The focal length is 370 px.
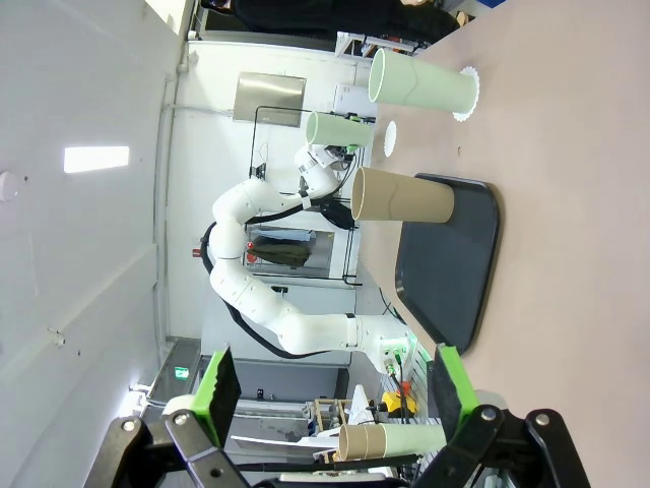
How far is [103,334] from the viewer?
276.0cm

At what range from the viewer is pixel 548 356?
33.1 cm

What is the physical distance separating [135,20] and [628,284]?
11.927ft

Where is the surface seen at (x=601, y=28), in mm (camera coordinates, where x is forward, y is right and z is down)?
(241, 275, -227)

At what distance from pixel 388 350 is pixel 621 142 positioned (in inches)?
34.87

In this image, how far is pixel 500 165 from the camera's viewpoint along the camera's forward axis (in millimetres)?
450

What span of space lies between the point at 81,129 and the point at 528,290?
9.449 ft

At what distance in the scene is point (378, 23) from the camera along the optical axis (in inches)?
78.03

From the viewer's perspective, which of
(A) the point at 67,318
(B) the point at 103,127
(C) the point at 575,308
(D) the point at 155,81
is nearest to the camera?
(C) the point at 575,308

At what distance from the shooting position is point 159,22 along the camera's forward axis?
9.652ft

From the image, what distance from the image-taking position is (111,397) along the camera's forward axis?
3.02m

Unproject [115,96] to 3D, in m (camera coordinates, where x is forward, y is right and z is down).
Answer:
(2.545, -1.795, -1.348)

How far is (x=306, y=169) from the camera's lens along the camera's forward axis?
1128mm

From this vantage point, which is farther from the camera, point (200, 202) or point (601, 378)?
point (200, 202)

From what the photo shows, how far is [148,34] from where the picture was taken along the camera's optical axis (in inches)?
110.26

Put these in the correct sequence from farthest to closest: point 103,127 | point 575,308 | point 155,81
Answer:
1. point 155,81
2. point 103,127
3. point 575,308

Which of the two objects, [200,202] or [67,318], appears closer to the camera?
[67,318]

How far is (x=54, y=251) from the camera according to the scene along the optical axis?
2.05 m

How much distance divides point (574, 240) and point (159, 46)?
407.3cm

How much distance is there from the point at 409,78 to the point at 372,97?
0.271 feet

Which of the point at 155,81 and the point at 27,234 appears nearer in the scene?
the point at 27,234

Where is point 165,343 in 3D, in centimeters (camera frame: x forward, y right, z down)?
(453.5, -218.9, 117.6)

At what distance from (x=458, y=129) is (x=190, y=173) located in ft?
13.41
